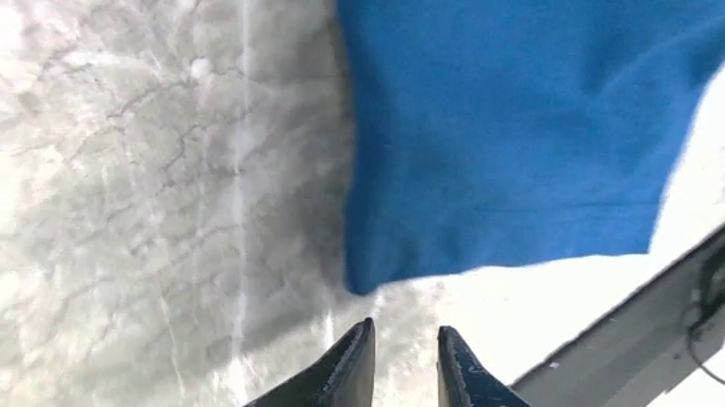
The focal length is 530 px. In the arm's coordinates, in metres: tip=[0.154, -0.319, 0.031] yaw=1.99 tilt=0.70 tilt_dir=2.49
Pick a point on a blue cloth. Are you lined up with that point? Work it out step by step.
Blue cloth: at (528, 79)
Spot straight below the gripper: (364, 297)
Offset right in the image: about 0.056 m
Offset up in the image: about 0.062 m
Image right, in the arm's axes = (cos(yaw), sin(yaw)) = (cos(1.99), sin(1.99)) = (-0.407, 0.913)
Image up, in the arm's axes = (-sin(yaw), cos(yaw)) = (-0.913, -0.407)
Move = offset right * image right + offset up * image up = 0.056 * (-0.407, 0.913) + 0.062 * (-0.913, -0.407) = (-0.079, 0.026) m
Goal = tip + move = (0.154, -0.319) + (-0.079, 0.026) = (0.075, -0.293) m
Distance to move = sqrt((-0.079)^2 + 0.026^2) = 0.083 m
Lined up (within 0.02 m)? 0.083 >= 0.02, so no
